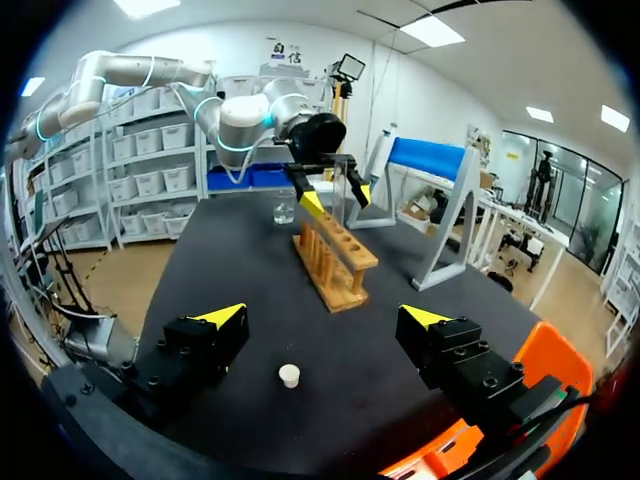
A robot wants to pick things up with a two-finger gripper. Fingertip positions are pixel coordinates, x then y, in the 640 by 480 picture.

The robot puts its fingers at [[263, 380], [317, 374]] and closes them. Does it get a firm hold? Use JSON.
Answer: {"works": true}

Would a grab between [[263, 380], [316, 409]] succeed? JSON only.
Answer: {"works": false, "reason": "slips"}

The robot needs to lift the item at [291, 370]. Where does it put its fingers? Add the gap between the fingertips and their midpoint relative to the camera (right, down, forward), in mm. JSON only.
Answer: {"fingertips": [[272, 378], [309, 380]], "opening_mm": 41, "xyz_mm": [-38, 162, 192]}

